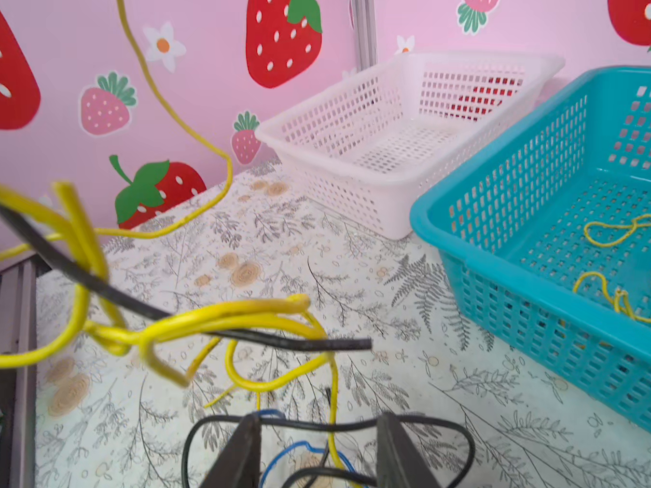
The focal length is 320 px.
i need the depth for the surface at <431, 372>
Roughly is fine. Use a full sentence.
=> The camera is separated from the surface at <431, 372> by 26 cm.
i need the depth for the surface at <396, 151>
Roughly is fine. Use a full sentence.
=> The camera is separated from the surface at <396, 151> by 54 cm.
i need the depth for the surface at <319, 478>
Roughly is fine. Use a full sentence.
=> The camera is separated from the surface at <319, 478> by 22 cm.
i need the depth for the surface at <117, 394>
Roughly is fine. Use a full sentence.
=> The camera is separated from the surface at <117, 394> by 30 cm.
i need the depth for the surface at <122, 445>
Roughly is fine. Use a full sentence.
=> The camera is separated from the surface at <122, 445> by 26 cm.
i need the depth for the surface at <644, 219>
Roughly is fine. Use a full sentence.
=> The camera is separated from the surface at <644, 219> by 34 cm.
